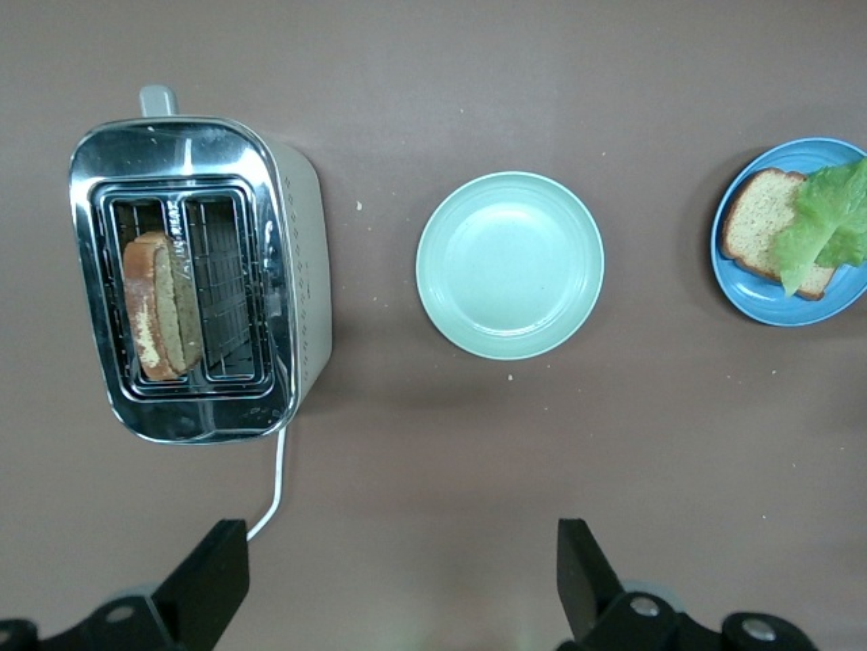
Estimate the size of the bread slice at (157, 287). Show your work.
Actual span ≈ 10.6 cm
Edges: (148, 232), (174, 379)
Apparent span = √((174 - 148)² + (379 - 232)²) = 149 px
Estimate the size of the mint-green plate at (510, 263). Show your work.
Actual span ≈ 19.9 cm
Edges: (416, 265), (603, 265)
Apparent span = 603 - 416 = 187 px
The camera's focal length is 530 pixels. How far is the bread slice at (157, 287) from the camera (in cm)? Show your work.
Depth = focal length · actual span / apparent span = 530 · 10.6 / 149 = 37.7 cm
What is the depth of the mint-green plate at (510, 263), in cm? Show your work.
Depth = focal length · actual span / apparent span = 530 · 19.9 / 187 = 56.4 cm
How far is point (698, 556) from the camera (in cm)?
67.1
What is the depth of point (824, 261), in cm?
56.3
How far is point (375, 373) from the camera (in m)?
0.603
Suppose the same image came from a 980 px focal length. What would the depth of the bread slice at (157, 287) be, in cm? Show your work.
Depth = focal length · actual span / apparent span = 980 · 10.6 / 149 = 69.7 cm
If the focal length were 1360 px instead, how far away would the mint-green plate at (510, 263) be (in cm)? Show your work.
Depth = focal length · actual span / apparent span = 1360 · 19.9 / 187 = 144.7 cm
